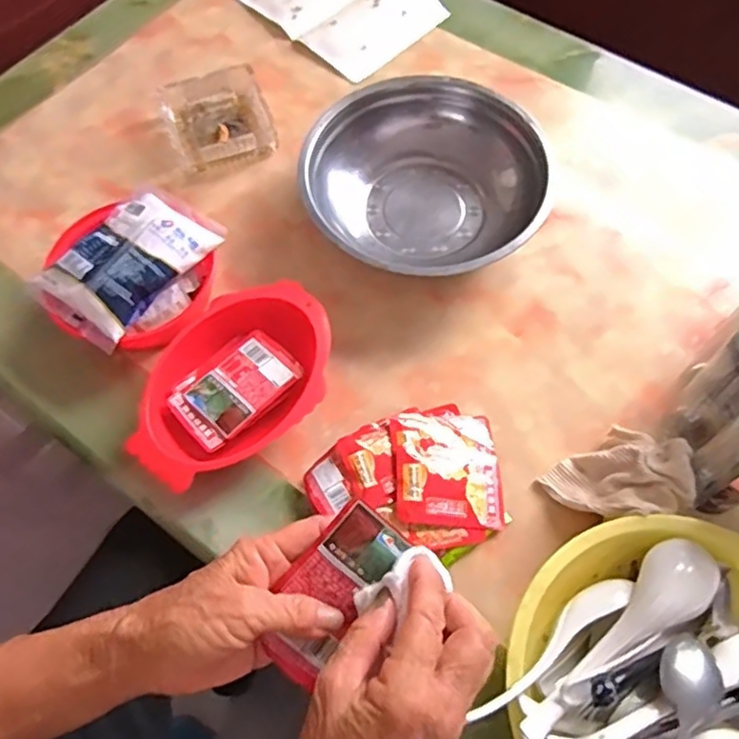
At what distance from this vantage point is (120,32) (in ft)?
2.949

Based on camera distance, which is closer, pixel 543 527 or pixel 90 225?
pixel 543 527

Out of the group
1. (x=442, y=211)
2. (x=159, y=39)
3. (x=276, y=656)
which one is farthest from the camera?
(x=159, y=39)

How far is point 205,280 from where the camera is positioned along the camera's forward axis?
0.671 m

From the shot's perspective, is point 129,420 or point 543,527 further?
point 129,420

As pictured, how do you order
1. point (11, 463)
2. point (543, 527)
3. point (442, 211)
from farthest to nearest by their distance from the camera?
1. point (11, 463)
2. point (442, 211)
3. point (543, 527)

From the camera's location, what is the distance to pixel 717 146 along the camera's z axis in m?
0.784

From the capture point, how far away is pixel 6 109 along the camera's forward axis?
2.771ft

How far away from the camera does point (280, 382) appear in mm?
632

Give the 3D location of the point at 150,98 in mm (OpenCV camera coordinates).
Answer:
(-270, -335, 817)

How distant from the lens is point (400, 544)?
1.205ft

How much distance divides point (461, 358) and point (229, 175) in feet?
1.170

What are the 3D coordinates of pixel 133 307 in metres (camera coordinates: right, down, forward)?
(-0.225, -0.060, 0.632)

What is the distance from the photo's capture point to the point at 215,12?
0.915m

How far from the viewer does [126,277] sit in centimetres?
63.1

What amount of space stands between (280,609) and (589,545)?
280 mm

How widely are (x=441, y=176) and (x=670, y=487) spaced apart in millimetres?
422

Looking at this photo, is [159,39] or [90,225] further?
[159,39]

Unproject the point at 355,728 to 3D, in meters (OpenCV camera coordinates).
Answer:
(-0.006, 0.160, 0.295)

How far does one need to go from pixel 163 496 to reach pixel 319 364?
19.2cm

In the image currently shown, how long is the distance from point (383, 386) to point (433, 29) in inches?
20.60

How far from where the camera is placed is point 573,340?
0.668m

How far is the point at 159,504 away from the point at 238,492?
0.247 ft
